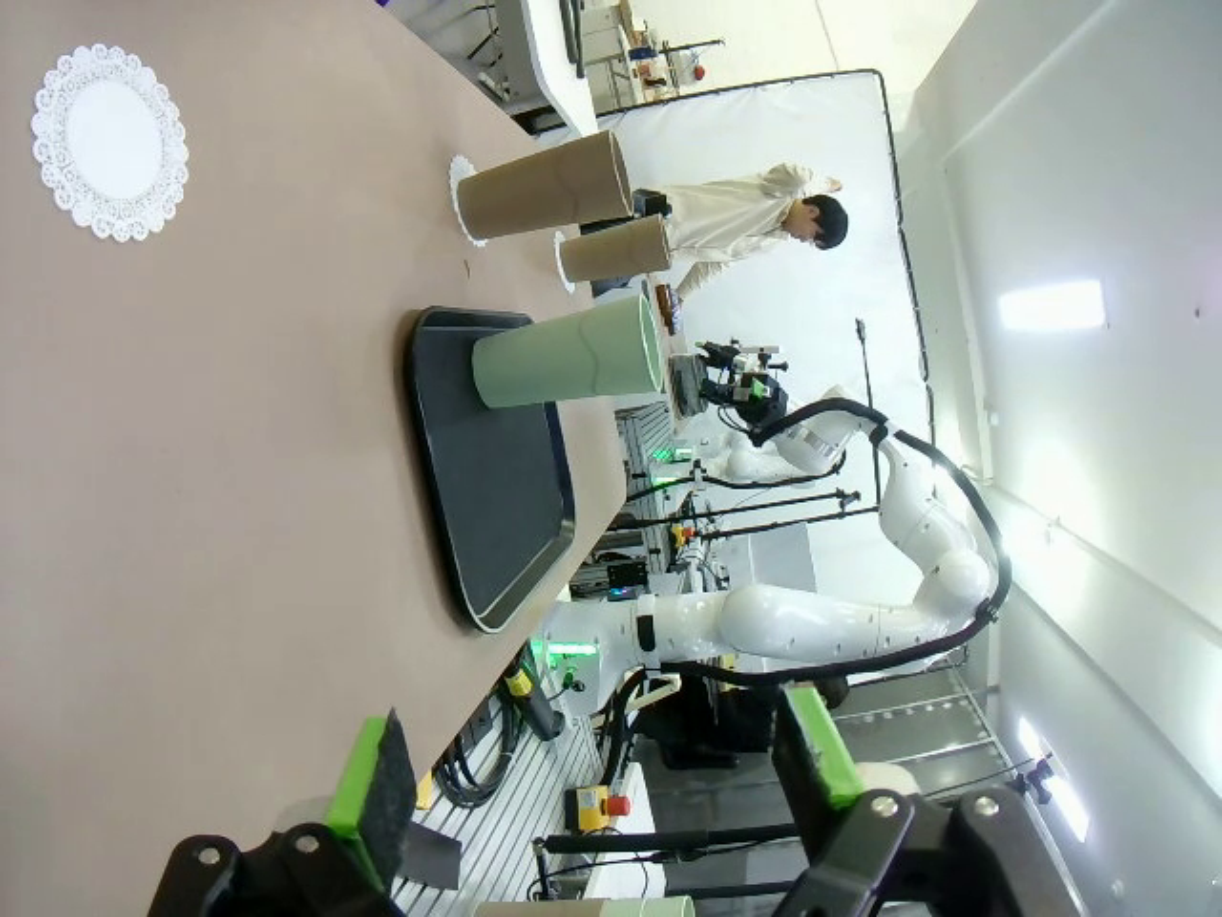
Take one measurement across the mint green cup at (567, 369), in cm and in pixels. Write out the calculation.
Physical span ≈ 6.9 cm
Edges: (562, 317), (570, 399)
Apparent span = √((570 - 562)² + (399 - 317)²) = 82 px
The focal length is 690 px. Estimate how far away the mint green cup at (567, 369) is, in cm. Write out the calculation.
Distance = focal length · physical span / apparent span = 690 · 6.9 / 82 = 58.1 cm
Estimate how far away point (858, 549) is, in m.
3.40
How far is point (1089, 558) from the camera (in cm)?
287.7
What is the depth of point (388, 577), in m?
0.42
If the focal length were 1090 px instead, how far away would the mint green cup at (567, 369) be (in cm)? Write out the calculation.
Distance = focal length · physical span / apparent span = 1090 · 6.9 / 82 = 91.7 cm
